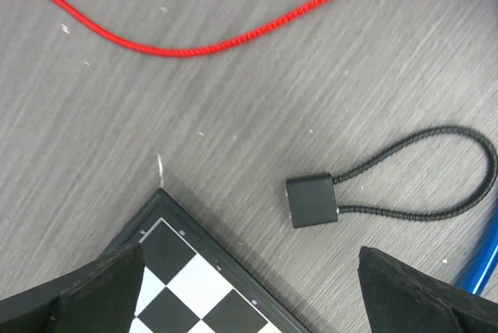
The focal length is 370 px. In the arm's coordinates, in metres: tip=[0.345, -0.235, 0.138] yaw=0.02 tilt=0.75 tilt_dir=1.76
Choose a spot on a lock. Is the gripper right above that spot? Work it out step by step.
Lock: pixel (312, 200)
Where the gripper would land: (276, 209)
Offset right in the picture ≈ 0.026 m
Offset up in the picture ≈ 0.008 m
Picture right, in the arm's axes = (cos(yaw), sin(yaw)) = (cos(0.02), sin(0.02)) = (1.000, 0.020)
Picture up, in the arm's axes = (-sin(yaw), cos(yaw)) = (-0.020, 1.000)
Move = offset right × picture right + offset up × picture up = 0.026 × (1.000, 0.020) + 0.008 × (-0.020, 1.000) = (0.026, 0.009) m
Target = tip + move = (0.345, -0.235) + (0.026, 0.009) = (0.371, -0.226) m
Length of the move = √(0.026² + 0.009²) = 0.028 m
Lined up (within 0.02 m)? 0.028 ≥ 0.02, so no
